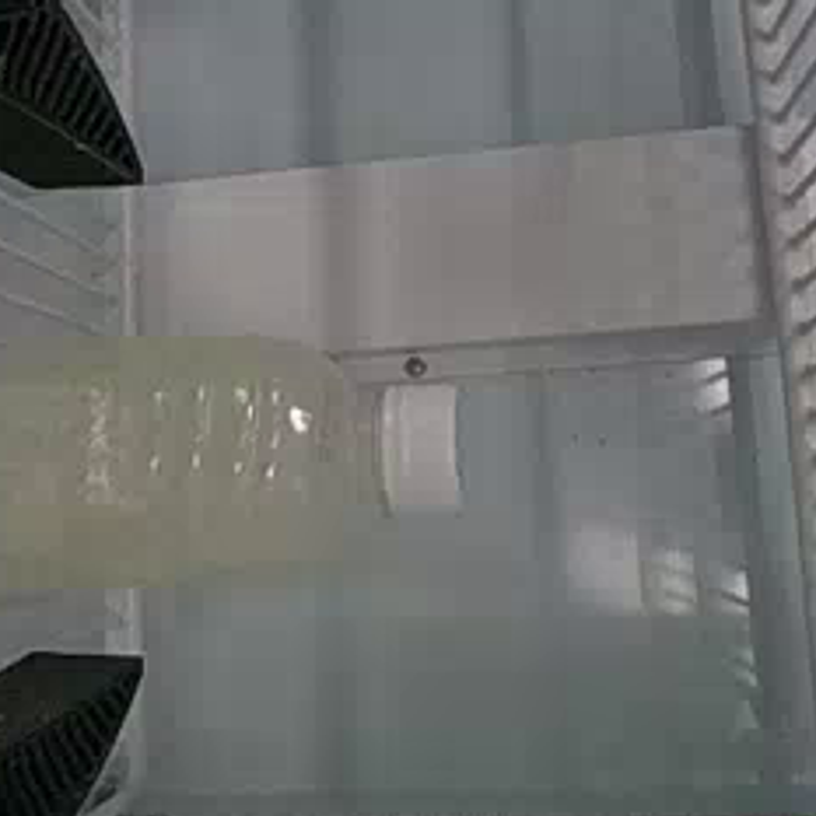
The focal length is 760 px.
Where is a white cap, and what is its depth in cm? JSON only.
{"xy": [422, 408], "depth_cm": 17.2}
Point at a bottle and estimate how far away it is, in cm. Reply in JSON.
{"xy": [120, 464], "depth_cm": 16.9}
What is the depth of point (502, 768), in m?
0.32
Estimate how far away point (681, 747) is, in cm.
30.8
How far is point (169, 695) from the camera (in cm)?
33.5
